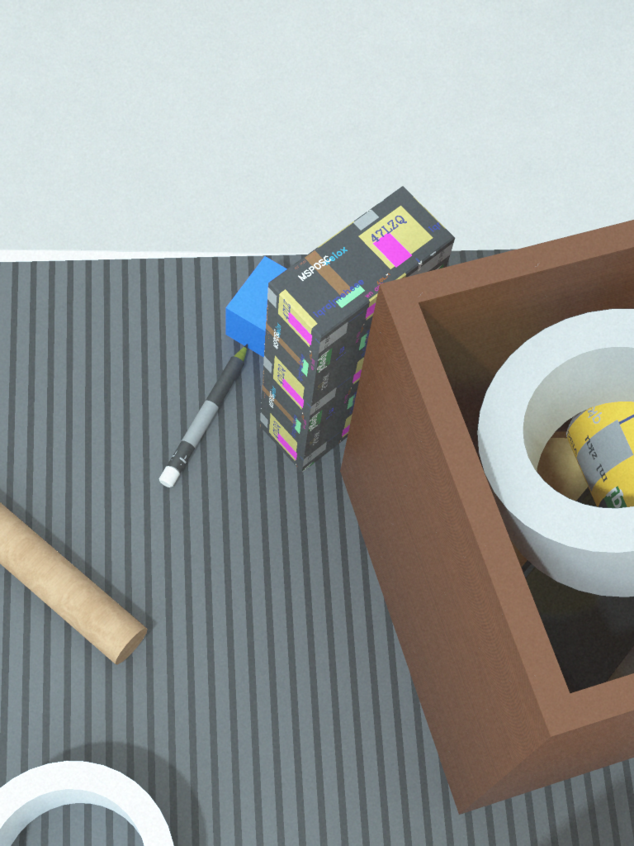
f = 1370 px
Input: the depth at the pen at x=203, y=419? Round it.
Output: 78 centimeters from the camera.
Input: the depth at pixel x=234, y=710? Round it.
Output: 73 centimeters from the camera.
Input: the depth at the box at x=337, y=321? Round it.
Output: 63 centimeters from the camera.
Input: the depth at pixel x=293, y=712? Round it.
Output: 73 centimeters from the camera.
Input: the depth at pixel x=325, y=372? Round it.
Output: 67 centimeters from the camera.
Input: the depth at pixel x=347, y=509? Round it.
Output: 78 centimeters from the camera.
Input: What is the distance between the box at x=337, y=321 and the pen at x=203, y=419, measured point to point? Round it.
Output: I get 18 centimeters.
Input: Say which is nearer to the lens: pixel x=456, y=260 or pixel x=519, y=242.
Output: Pixel x=456, y=260 sits closer.
